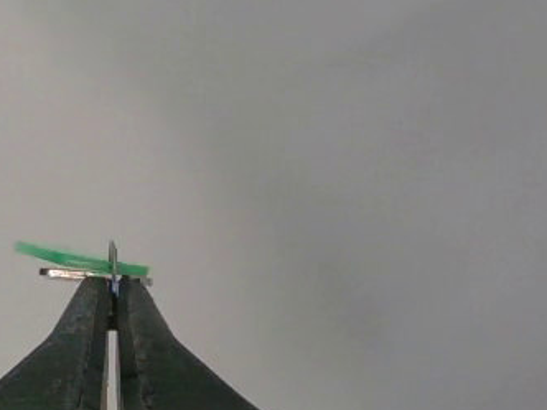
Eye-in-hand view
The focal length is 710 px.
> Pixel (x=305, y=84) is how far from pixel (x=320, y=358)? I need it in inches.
~5.6 in
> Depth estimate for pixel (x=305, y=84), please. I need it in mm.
~377 mm
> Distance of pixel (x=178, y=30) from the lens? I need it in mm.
~349 mm
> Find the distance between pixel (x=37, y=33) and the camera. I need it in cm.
~32.1 cm
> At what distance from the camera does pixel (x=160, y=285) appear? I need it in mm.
~350 mm
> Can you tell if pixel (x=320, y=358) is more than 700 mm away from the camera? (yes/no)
no
